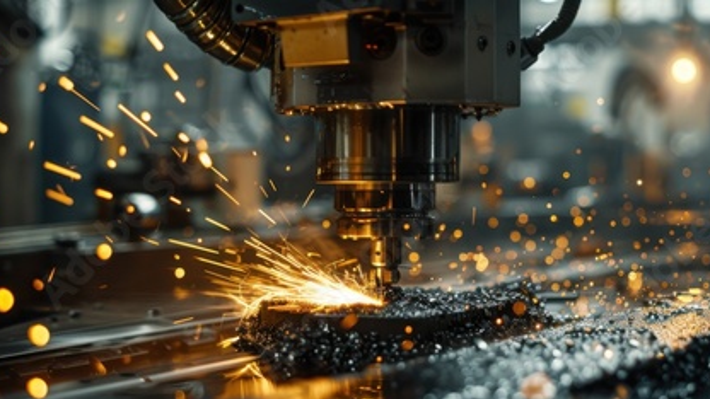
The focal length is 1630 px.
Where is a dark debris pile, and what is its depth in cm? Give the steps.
Pixel: (389, 328)
Edges: (239, 348), (540, 307)
Span in the image = √((540 − 239)² + (348 − 307)²) = 304 px
True span ≈ 21.0 cm
Depth = focal length × true span / span in the image = 1630 × 21.0 / 304 = 112.6 cm
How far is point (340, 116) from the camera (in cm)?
116.0
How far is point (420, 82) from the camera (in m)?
1.120
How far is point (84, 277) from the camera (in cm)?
146.5
